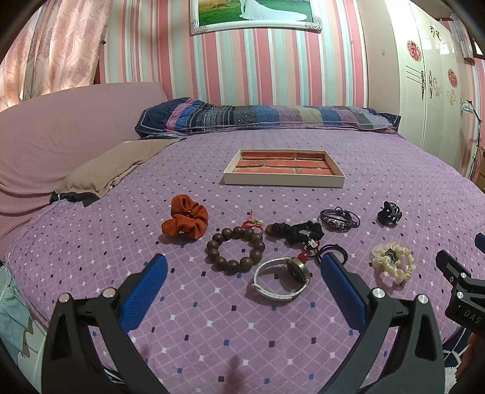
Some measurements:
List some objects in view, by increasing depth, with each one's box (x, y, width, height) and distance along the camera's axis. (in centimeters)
white wristwatch: [251, 257, 60, 44], 22.7 cm
brown wooden bead bracelet: [206, 226, 59, 48], 26.0 cm
black hair tie: [308, 244, 40, 21], 27.9 cm
black hair claw clip: [377, 201, 25, 24], 29.6 cm
black braided bracelet: [265, 221, 59, 28], 29.9 cm
orange fabric scrunchie: [161, 194, 47, 45], 31.4 cm
black hair tie: [320, 207, 40, 25], 31.5 cm
white shallow box: [223, 149, 122, 39], 45.6 cm

